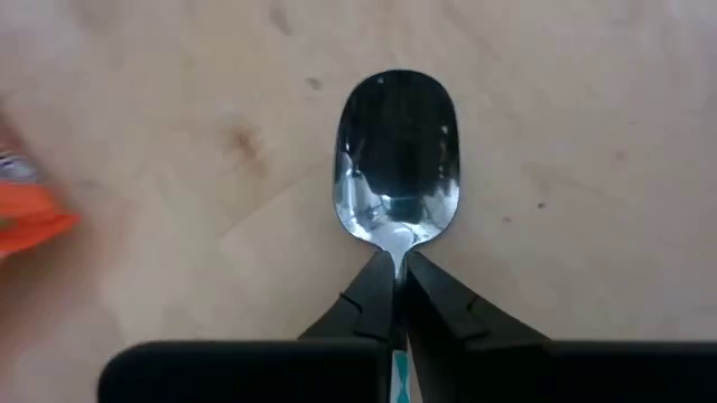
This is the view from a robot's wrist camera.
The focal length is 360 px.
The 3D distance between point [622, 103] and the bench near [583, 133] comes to 1.4 centimetres.
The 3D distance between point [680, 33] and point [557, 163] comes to 5.0 centimetres.
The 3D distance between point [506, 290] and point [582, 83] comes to 6.5 centimetres.
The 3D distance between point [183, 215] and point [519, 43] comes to 12.5 centimetres.
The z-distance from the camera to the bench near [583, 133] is 10.6 centimetres.
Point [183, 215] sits 12.7 centimetres from the camera.
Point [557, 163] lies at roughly 10.6 centimetres from the camera.
